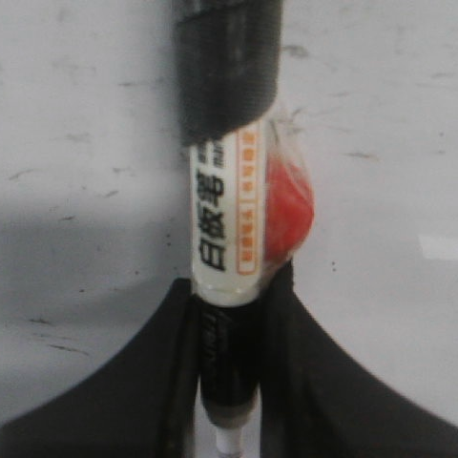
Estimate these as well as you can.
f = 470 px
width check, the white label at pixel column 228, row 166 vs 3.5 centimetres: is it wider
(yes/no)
No.

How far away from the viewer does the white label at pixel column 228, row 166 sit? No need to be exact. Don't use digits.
Nine centimetres.

